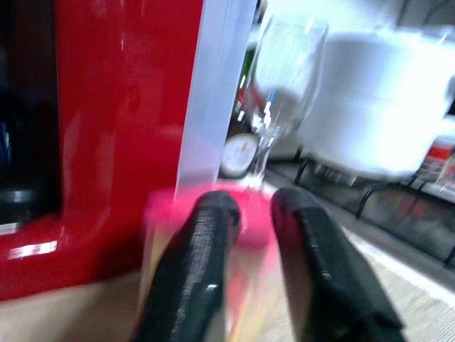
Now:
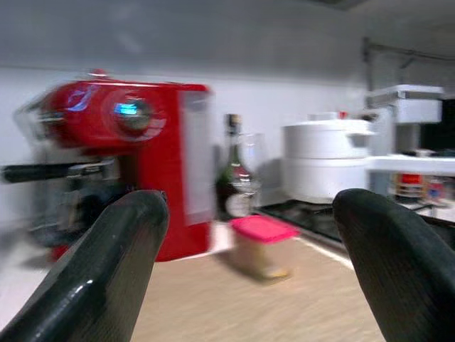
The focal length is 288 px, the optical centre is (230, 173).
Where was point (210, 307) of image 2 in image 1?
out of view
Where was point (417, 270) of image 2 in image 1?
on the gripper
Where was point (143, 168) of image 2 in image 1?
[85, 24]
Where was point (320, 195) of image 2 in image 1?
[370, 160]
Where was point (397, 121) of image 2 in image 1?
hidden
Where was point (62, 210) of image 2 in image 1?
out of view
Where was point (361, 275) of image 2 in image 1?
on the gripper
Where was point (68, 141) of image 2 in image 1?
out of view
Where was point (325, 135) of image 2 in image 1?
[414, 66]
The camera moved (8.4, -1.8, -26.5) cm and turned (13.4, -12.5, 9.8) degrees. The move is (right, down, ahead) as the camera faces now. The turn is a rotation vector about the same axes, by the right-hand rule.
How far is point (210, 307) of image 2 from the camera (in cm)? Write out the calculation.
Same point in image 1: out of view, so can't triangulate
Estimated depth ≈ 32.9 cm
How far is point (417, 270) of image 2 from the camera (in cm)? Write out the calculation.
Same point in image 1: it moves with the camera, so can't triangulate
Estimated depth ≈ 6.1 cm
